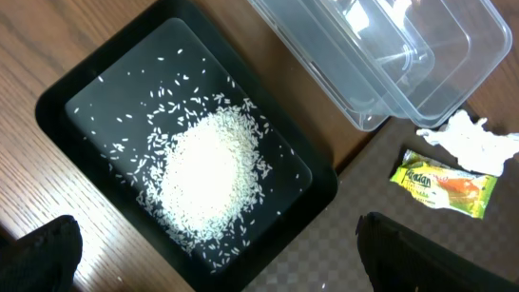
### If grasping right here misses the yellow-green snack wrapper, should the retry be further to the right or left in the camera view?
Right.

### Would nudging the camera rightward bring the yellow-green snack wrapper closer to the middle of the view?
Yes.

